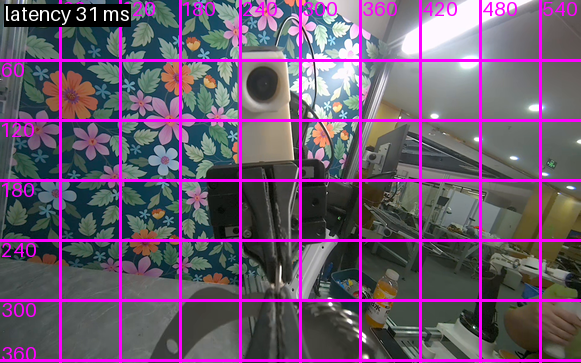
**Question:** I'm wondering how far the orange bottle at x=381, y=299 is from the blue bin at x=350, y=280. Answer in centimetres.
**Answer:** 19

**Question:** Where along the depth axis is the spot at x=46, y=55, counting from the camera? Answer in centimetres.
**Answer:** 52

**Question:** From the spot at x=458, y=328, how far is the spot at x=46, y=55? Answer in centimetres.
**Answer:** 154

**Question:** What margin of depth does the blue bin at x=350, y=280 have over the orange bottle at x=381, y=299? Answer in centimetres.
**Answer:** 18

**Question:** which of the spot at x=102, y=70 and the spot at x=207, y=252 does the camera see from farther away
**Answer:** spot at x=207, y=252

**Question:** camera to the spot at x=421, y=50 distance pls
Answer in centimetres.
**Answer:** 62

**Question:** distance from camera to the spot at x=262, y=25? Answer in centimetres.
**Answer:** 63

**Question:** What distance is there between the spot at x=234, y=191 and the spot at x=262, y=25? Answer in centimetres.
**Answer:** 66

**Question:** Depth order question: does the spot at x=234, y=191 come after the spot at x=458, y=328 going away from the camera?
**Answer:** no

